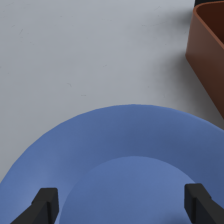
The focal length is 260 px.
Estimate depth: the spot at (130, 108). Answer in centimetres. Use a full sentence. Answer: The spot at (130, 108) has a depth from the camera of 19.5 centimetres.
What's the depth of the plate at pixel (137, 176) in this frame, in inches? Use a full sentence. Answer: Measured from the camera, the plate at pixel (137, 176) is 6.8 inches away.
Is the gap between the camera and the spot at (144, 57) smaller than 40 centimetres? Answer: yes
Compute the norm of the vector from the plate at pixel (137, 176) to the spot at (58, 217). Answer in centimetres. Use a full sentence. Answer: Going straight from the plate at pixel (137, 176) to the spot at (58, 217) covers 5.5 centimetres.
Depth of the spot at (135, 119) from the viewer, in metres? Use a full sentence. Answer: The range from the camera to the spot at (135, 119) is 0.192 metres.
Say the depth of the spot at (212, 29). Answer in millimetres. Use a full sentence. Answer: The camera is separated from the spot at (212, 29) by 276 millimetres.
